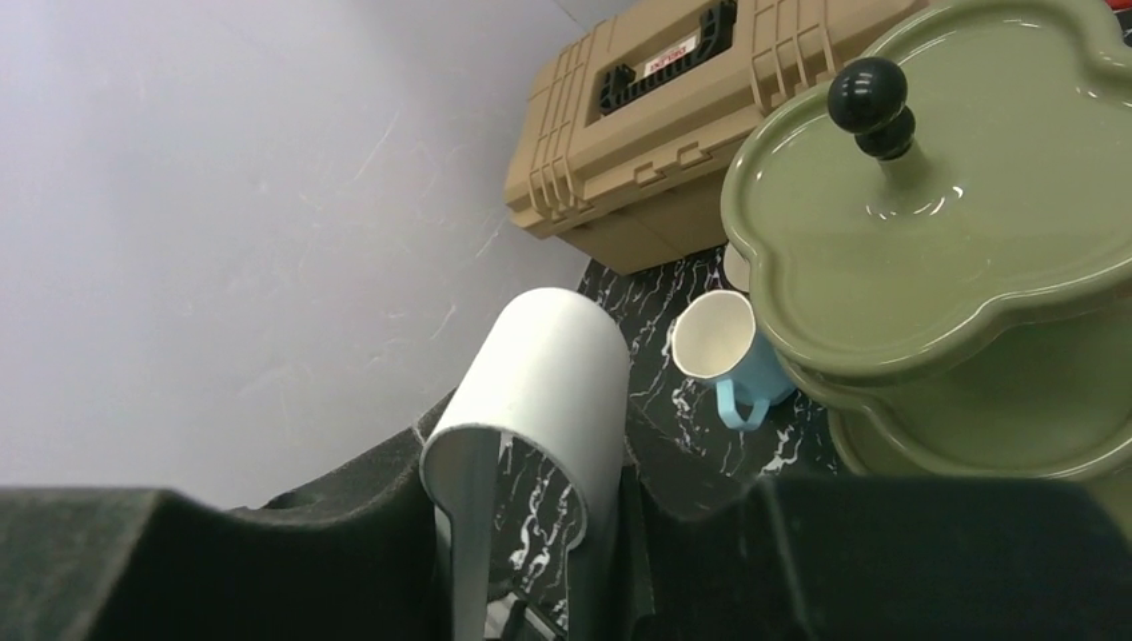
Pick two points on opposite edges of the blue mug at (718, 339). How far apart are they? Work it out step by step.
Real size ≈ 11.5 cm
Endpoints: (690, 305), (772, 404)
Size in pixels = √((772 − 690)² + (404 − 305)²) = 129 px
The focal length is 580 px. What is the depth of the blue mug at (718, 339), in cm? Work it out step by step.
Distance from the camera = focal length × real size ÷ size in pixels = 580 × 11.5 ÷ 129 = 51.7 cm
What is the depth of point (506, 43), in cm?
77.7
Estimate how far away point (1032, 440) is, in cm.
29.1
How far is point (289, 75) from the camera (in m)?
0.631
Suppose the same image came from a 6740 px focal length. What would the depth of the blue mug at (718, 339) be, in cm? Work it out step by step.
Distance from the camera = focal length × real size ÷ size in pixels = 6740 × 11.5 ÷ 129 = 600.9 cm
